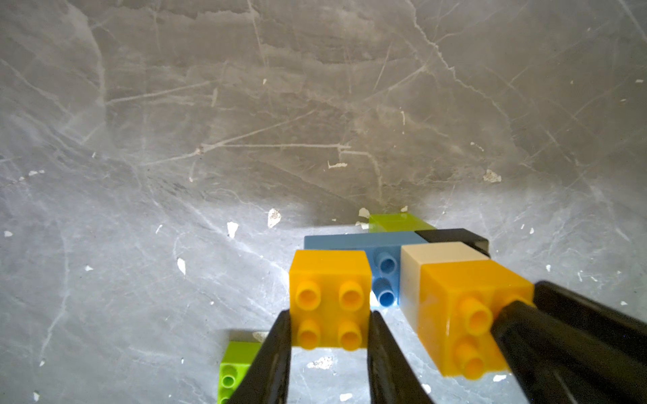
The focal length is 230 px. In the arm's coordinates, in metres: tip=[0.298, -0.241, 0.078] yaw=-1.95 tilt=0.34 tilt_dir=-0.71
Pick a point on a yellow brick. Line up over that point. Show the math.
Yellow brick: pixel (329, 273)
Going straight down, the gripper lands at: (325, 323)
Error right in the image ≈ 0.001 m
Error up in the image ≈ 0.025 m
Image right, in the arm's axes = (cos(yaw), sin(yaw)) = (cos(-1.95), sin(-1.95)) = (-0.370, -0.929)
Image up, in the arm's axes = (-sin(yaw), cos(yaw)) = (0.929, -0.370)
Move = error right × image right + error up × image up = 0.001 × (-0.370, -0.929) + 0.025 × (0.929, -0.370) = (0.023, -0.010) m
Target = tip + move = (0.298, -0.241) + (0.023, -0.010) = (0.321, -0.251) m
Distance to move = √(0.023² + (-0.010)²) = 0.025 m
Lined up already (within 0.02 m)? 0.025 ≥ 0.02, so no
